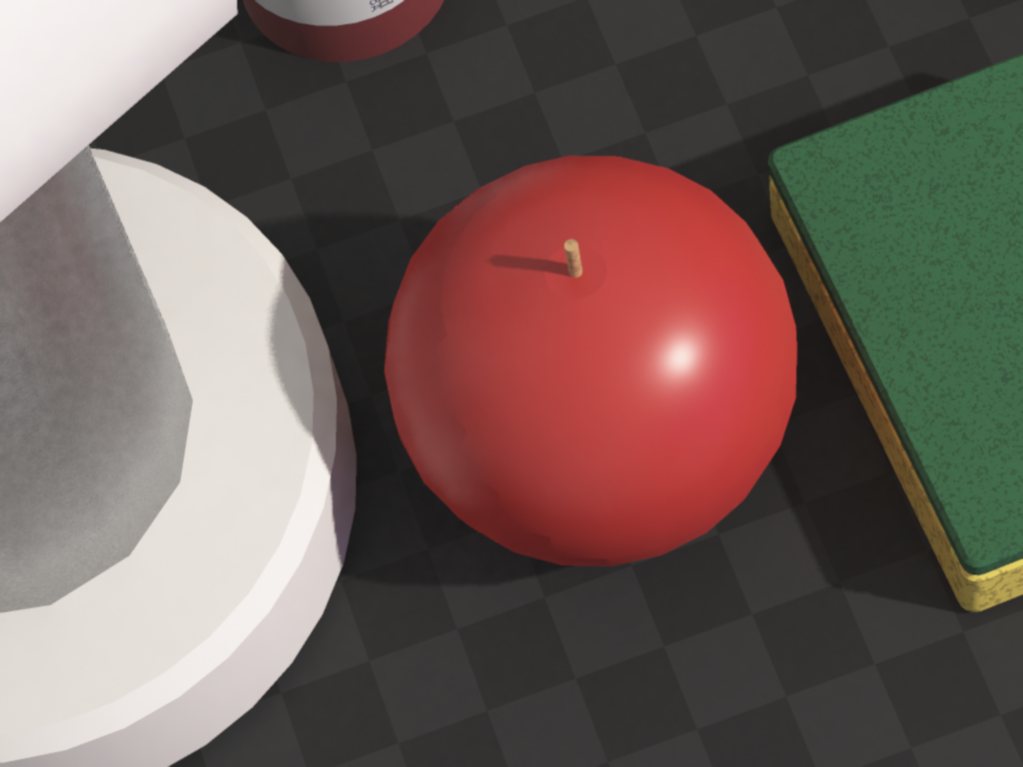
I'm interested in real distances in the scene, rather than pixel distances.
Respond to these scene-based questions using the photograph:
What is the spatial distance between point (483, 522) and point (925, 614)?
9.2 cm

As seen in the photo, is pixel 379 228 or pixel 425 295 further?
pixel 379 228

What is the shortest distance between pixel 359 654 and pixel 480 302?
8.8 cm

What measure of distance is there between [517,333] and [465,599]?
0.077 metres

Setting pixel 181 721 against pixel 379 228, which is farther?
pixel 379 228

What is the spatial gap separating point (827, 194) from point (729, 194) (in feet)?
0.119

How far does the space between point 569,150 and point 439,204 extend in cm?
3.0

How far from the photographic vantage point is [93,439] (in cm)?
58.7

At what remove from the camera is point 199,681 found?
2.023 feet

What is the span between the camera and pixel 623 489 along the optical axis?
600mm

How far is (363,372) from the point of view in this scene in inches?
26.64

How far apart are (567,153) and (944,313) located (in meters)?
0.098

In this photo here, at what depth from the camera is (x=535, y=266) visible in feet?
1.969

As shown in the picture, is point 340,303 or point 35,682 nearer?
point 35,682

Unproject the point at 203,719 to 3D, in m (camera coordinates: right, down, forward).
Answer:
(-0.060, 0.065, 0.630)

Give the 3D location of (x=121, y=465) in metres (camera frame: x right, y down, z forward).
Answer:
(-0.072, 0.015, 0.603)

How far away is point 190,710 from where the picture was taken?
2.045 feet

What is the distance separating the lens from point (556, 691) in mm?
641

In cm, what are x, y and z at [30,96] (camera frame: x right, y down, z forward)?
(-7.1, -4.2, 47.9)

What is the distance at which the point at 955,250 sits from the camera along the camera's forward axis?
2.121ft

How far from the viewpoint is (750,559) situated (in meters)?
0.650
